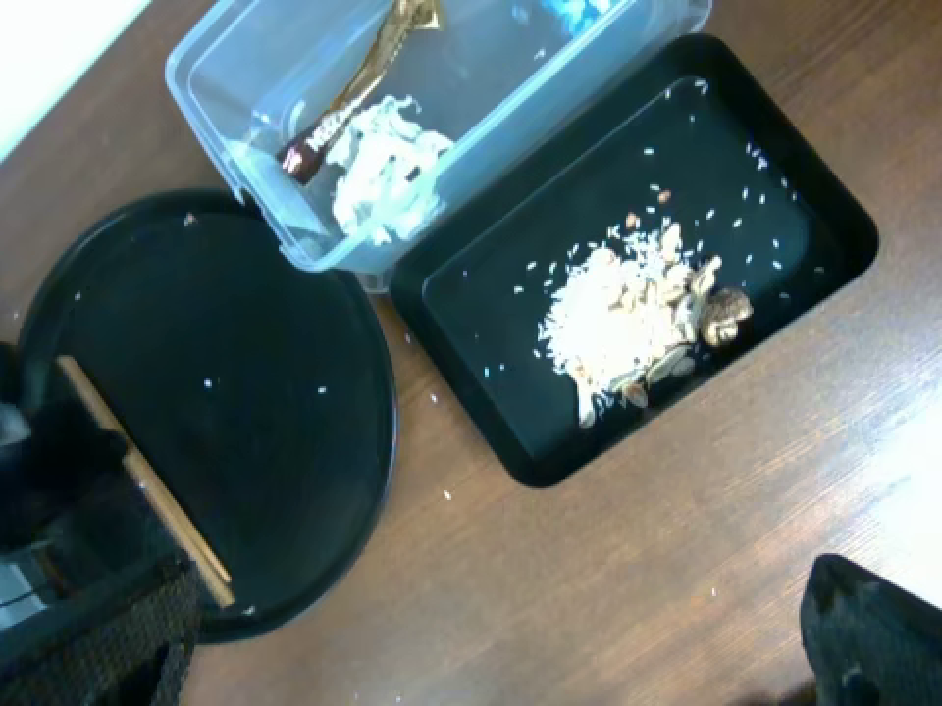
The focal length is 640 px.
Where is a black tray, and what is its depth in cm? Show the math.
Position in the image: (691, 114)
Edges: (448, 381), (799, 135)
Span in the image = √((799 − 448)² + (381 − 135)²) = 429 px
Actual span ≈ 27.8 cm
Depth = focal length × actual span / span in the image = 640 × 27.8 / 429 = 41.5 cm
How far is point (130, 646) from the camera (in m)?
0.078
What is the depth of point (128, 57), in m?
0.551
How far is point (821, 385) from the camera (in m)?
0.412
